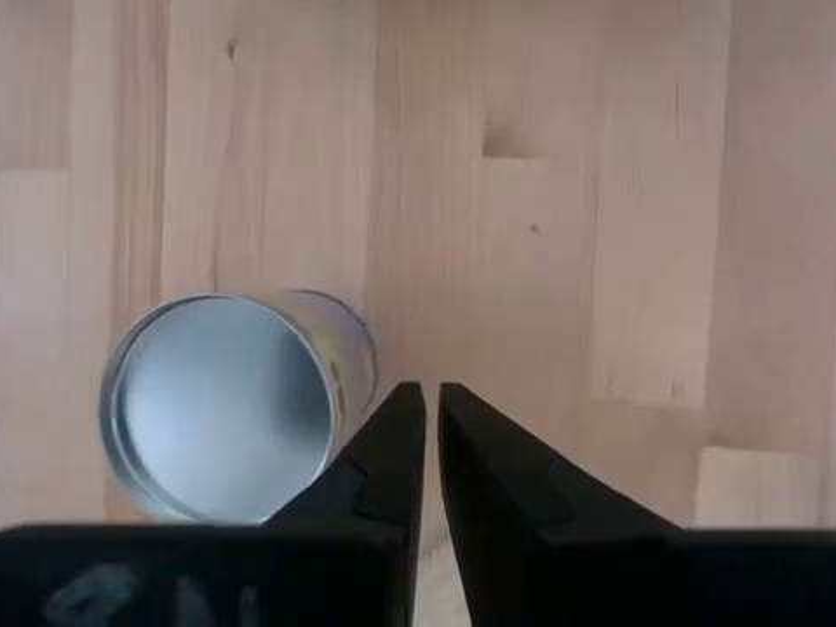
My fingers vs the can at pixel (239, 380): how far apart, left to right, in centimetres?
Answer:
Approximately 4.9 cm to the left.
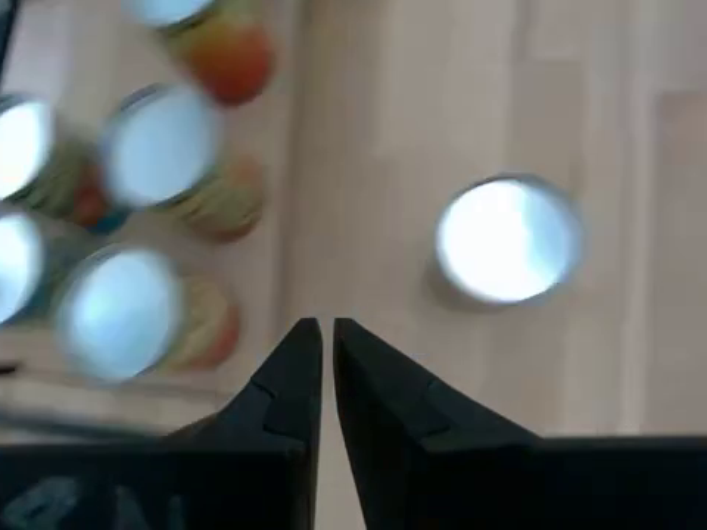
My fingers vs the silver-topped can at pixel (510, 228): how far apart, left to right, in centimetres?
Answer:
Approximately 10.1 cm to the right.
